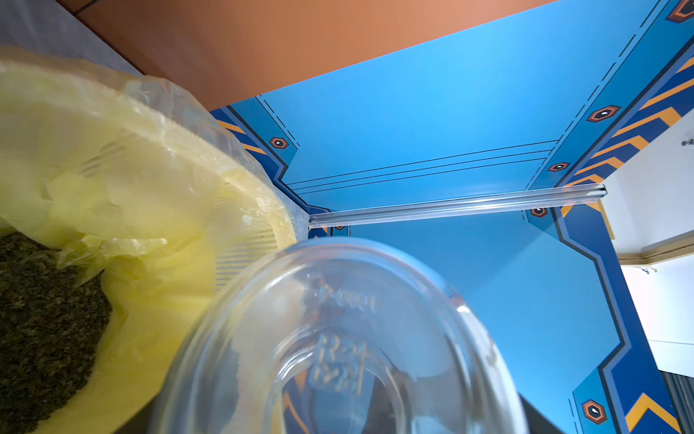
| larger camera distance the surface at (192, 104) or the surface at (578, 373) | The surface at (578, 373) |
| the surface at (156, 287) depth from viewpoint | 0.28 m |
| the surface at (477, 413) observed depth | 0.07 m |
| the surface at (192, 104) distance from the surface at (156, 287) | 0.23 m |
